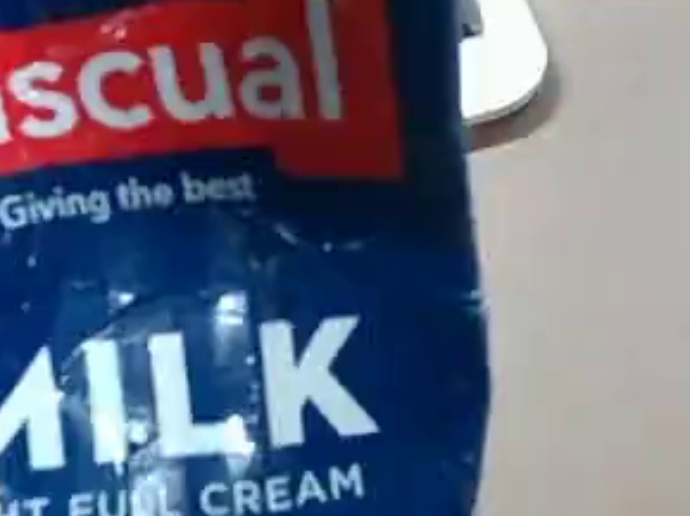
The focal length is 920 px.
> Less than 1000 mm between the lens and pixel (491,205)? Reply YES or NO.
YES
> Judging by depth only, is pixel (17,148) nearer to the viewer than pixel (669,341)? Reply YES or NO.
YES
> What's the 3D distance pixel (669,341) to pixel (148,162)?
Approximately 334 mm
